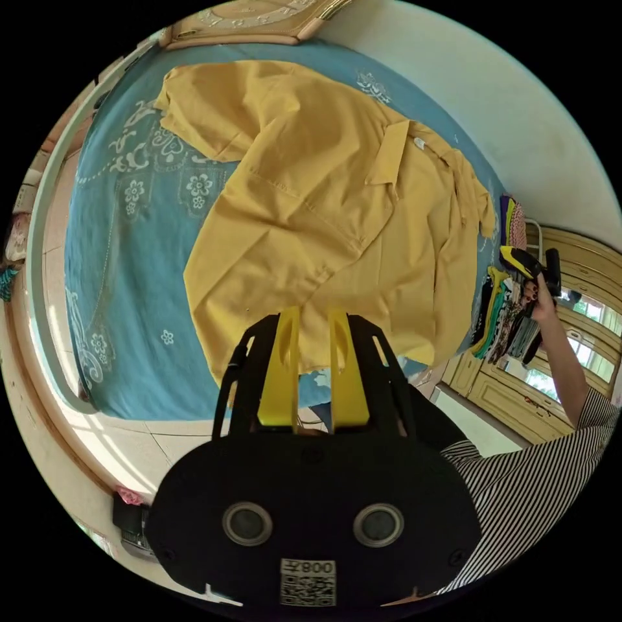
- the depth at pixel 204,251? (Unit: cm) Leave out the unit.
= 18
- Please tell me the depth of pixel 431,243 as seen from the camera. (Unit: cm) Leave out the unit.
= 30
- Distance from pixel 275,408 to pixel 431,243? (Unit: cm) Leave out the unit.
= 39
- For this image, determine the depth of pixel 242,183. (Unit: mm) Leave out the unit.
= 162
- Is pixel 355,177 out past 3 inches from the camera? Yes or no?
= yes
